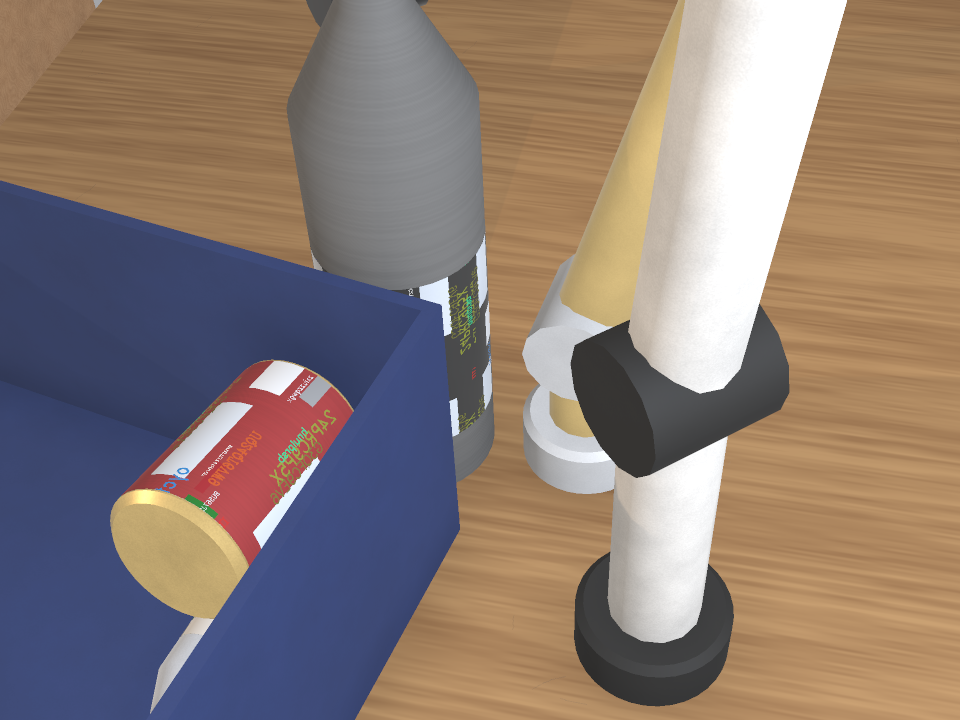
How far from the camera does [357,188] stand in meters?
0.572

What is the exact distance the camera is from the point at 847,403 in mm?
759

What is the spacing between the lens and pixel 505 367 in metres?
0.790

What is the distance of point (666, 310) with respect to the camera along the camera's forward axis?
17.87 inches

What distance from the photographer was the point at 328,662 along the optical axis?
1.885 feet

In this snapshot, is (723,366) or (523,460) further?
(523,460)

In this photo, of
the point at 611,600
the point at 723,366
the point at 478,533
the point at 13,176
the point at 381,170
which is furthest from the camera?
the point at 13,176

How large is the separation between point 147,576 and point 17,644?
130mm

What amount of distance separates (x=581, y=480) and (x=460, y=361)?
0.102 m

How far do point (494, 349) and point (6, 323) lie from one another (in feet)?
0.946

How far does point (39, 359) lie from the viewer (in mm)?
757

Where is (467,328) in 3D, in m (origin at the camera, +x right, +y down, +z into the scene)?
(-0.006, -0.016, 0.654)

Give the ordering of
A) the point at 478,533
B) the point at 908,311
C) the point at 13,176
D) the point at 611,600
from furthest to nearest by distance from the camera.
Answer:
the point at 13,176
the point at 908,311
the point at 478,533
the point at 611,600

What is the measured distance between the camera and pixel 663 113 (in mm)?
540

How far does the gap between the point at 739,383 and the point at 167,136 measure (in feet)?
2.004

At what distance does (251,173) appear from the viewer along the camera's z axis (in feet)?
3.065

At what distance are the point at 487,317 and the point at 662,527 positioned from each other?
0.176 metres

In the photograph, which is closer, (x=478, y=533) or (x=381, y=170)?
(x=381, y=170)

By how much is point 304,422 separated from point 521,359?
0.743ft

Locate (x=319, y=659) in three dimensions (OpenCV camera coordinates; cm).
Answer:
(-7.0, 13.1, 56.3)

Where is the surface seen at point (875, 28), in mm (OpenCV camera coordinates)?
(317, -266, 1035)

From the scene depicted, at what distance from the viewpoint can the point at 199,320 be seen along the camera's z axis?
66.1 centimetres

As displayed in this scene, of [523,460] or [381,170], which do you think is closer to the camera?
[381,170]
